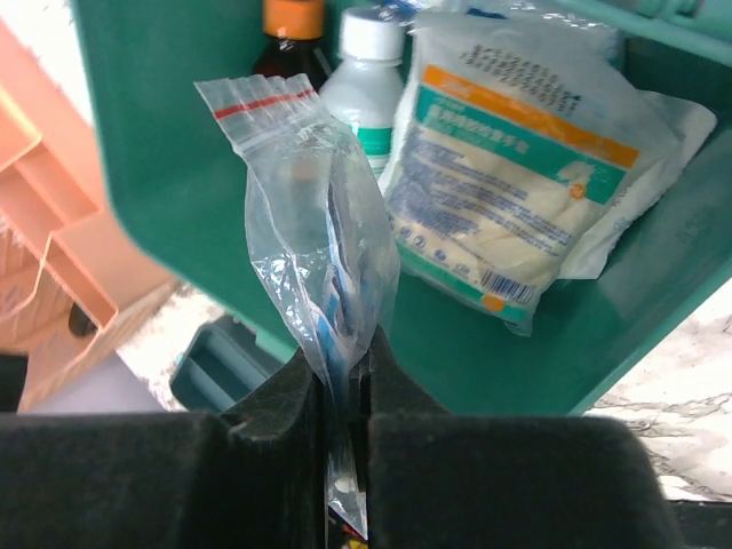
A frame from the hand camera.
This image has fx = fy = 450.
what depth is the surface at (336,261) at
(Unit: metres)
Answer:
roughly 0.110 metres
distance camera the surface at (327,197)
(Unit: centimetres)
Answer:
roughly 11.7 centimetres
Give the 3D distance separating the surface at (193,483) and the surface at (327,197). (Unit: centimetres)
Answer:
roughly 9.3 centimetres
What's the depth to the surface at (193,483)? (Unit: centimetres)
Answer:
roughly 3.1 centimetres
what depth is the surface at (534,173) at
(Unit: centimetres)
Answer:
roughly 16.4 centimetres
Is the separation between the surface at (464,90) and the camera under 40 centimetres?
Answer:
yes
